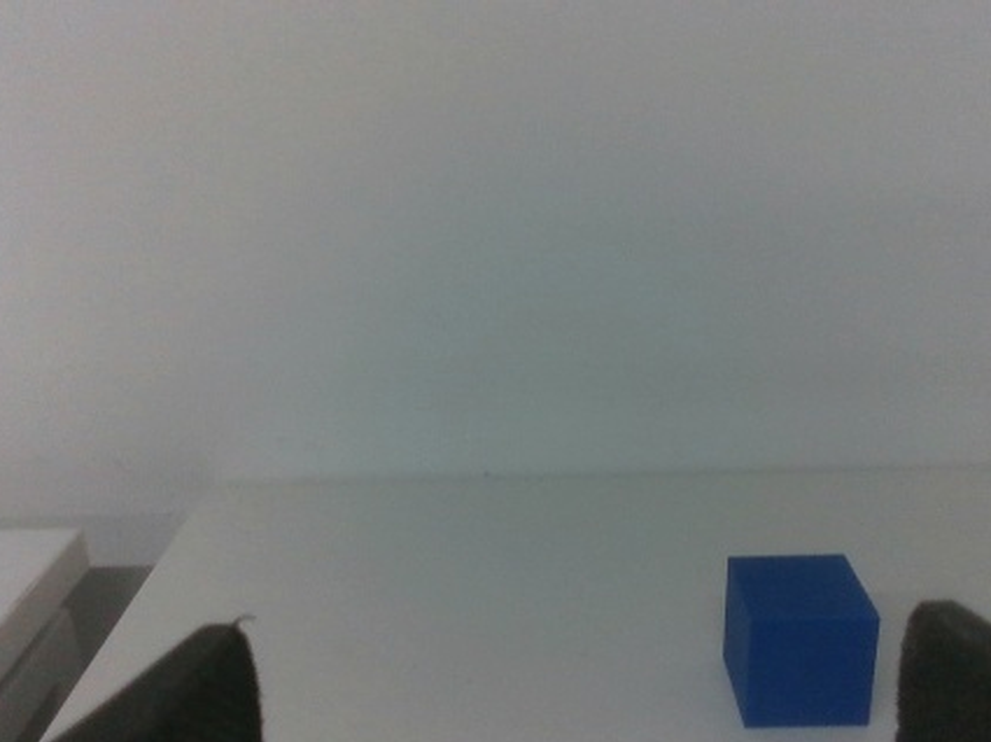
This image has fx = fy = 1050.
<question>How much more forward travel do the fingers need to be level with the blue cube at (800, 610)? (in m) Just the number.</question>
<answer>0.261</answer>
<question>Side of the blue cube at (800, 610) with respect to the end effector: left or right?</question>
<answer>right</answer>
